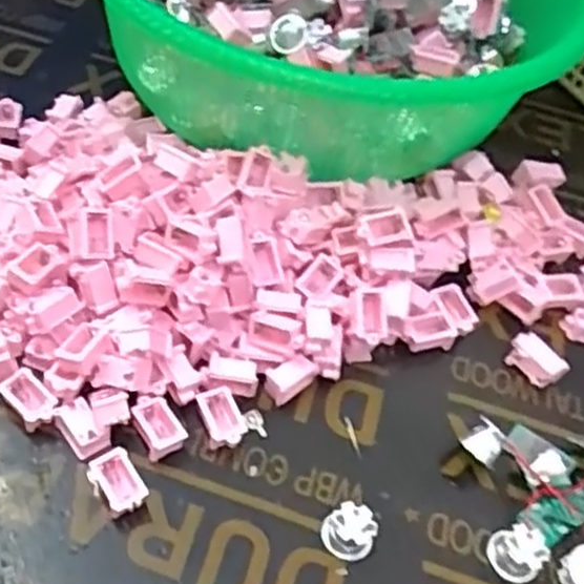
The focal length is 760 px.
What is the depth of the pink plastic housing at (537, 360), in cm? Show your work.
Edge pixels: (513, 339), (559, 380)
Real size ≈ 3.5 cm
Apparent size = √((559 - 513)² + (380 - 339)²) = 62 px
Depth = focal length · real size / apparent size = 760 · 3.5 / 62 = 42.9 cm
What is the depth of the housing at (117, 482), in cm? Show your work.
Edge pixels: (101, 454), (134, 511)
Real size ≈ 3.1 cm
Apparent size = √((134 - 101)² + (511 - 454)²) = 66 px
Depth = focal length · real size / apparent size = 760 · 3.1 / 66 = 35.7 cm
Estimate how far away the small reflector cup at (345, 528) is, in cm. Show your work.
Edge pixels: (349, 500), (349, 563)
Real size ≈ 2.9 cm
Apparent size = 563 - 500 = 63 px
Depth = focal length · real size / apparent size = 760 · 2.9 / 63 = 35.0 cm
